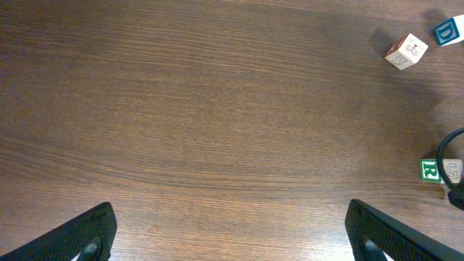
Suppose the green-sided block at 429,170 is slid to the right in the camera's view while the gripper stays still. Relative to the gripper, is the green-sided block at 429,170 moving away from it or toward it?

away from it

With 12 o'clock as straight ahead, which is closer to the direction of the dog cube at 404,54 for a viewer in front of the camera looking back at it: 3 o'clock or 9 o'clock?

9 o'clock

